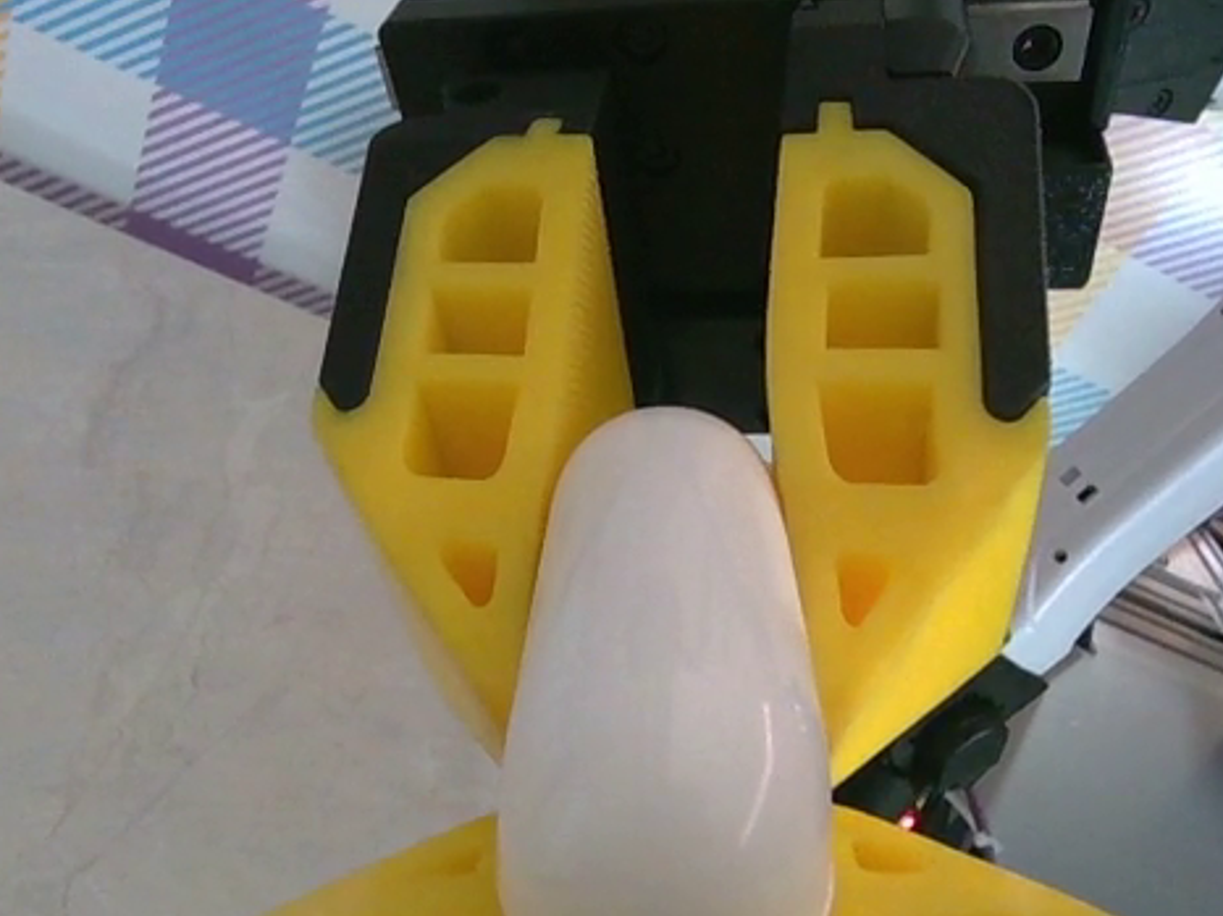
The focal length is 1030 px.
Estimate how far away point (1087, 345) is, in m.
0.725
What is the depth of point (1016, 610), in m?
0.405
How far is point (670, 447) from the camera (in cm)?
8.3
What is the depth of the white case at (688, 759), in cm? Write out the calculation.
True span ≈ 2.1 cm
Edge pixels: (502, 759), (825, 759)
Span in the image = 825 - 502 = 323 px
Distance from the camera = focal length × true span / span in the image = 1030 × 2.1 / 323 = 6.7 cm
